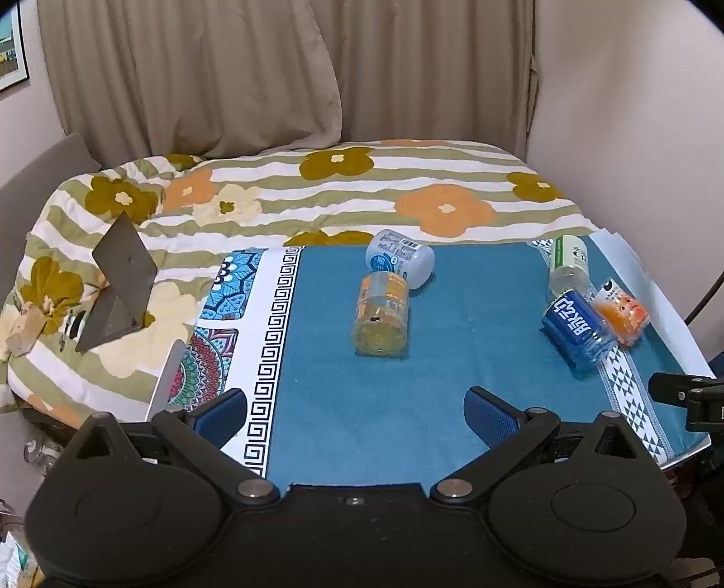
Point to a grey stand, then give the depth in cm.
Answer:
(119, 285), 60.4 cm

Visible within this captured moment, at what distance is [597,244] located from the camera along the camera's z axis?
1.640ft

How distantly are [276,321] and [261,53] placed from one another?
3.998ft

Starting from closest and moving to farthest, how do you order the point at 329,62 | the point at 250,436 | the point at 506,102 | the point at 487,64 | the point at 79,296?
the point at 250,436
the point at 79,296
the point at 329,62
the point at 487,64
the point at 506,102

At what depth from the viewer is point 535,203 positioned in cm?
90.1

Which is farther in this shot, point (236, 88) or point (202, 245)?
point (236, 88)

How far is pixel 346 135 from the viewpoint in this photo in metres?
1.377

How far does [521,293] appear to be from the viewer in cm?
43.1

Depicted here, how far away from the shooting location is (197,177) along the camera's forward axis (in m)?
1.142

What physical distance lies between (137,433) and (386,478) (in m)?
0.253

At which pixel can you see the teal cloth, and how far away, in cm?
[344, 407], 33.8 cm

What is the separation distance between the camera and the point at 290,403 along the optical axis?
343 millimetres

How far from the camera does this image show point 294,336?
40.2 centimetres

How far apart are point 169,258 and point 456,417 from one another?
0.885 metres

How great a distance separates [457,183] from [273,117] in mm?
837

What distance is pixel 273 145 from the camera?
4.430 feet

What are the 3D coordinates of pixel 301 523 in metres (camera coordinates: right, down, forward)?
(-0.010, 0.037, 0.051)

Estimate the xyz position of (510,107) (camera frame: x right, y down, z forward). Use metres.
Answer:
(0.730, -0.976, 1.255)

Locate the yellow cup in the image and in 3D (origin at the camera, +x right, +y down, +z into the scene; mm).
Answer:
(381,315), at (26, 1, 344)

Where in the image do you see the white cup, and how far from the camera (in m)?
[400,257], 0.412 m

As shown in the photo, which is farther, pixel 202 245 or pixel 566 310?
pixel 202 245
